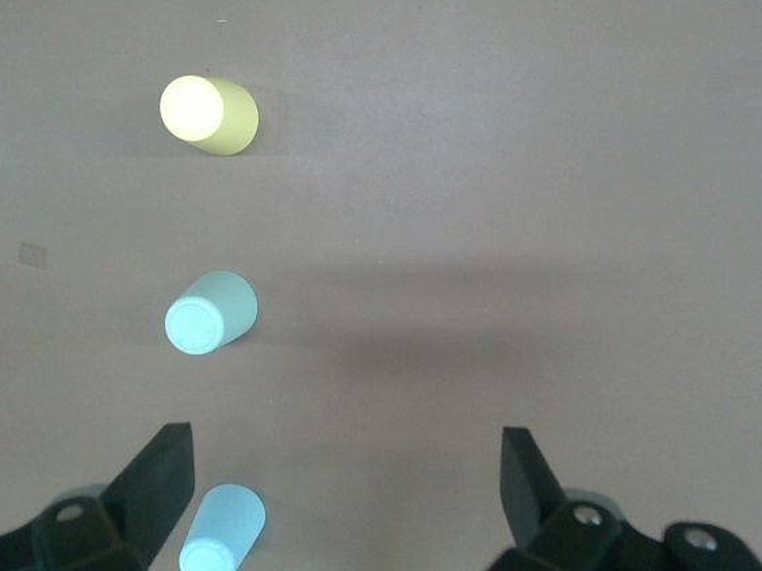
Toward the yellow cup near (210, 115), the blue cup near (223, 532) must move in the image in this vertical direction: up.
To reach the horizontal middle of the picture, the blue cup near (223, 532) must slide right.
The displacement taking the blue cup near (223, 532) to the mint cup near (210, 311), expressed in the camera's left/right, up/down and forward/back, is 0.4cm left, 21.7cm up and 2.4cm back.
